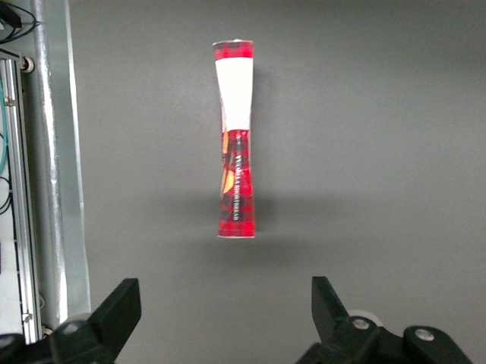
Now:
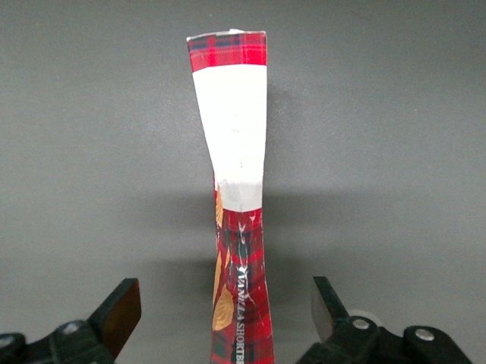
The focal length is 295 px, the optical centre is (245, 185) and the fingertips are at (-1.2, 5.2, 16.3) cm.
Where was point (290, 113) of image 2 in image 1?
[270, 86]
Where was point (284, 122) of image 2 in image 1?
[266, 91]
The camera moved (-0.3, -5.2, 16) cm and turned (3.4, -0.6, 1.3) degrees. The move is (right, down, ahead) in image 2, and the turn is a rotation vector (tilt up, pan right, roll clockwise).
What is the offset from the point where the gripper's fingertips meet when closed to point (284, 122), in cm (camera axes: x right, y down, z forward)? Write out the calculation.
Match in image 1: (266, 91)
Lens distortion: small
With the camera's turn undone = (266, 91) rotated by (-3.4, 0.6, -1.3) degrees = (267, 109)
Disparity in x = 267 − 284 = -17 px
Pixels from centre = 267 − 245 = 22 px
Depth = (focal length × move right − pixels from centre × move ahead) ÷ disparity = (295 × (-0.3) − 22 × 16) ÷ (-17) = (-88.5 − 352) ÷ (-17) = -440.5 ÷ (-17) = 25.9 cm
Right of the camera = (x − centre x) × depth ÷ focal length = (284 − 245) × 25.9 ÷ 295 = 3.4 cm
Down from the camera = (y − centre y) × depth ÷ focal length = (122 − 185) × 25.9 ÷ 295 = -5.5 cm
From the fingertips = (right, down, depth) − fingertips = (3.4, -5.5, 25.9) − (-1.2, 5.2, 16.3) = (4.6, -10.7, 9.6) cm
Would the fingertips close on that exact spot? no
